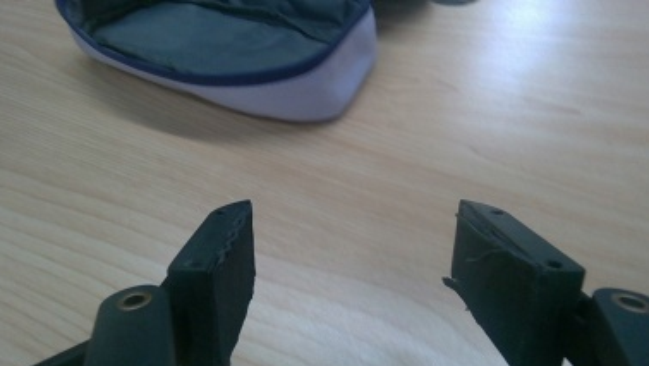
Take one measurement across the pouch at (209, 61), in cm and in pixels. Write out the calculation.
Real size ≈ 18.0 cm
Endpoints: (100, 61), (373, 61)
Size in the image = 373 - 100 = 273 px
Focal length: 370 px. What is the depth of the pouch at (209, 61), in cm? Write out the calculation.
Depth = focal length × real size / size in the image = 370 × 18.0 / 273 = 24.4 cm
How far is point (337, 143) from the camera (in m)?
0.22
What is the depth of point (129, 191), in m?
0.20
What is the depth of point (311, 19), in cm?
27.9
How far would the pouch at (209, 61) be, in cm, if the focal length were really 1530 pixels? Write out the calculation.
Depth = focal length × real size / size in the image = 1530 × 18.0 / 273 = 100.9 cm
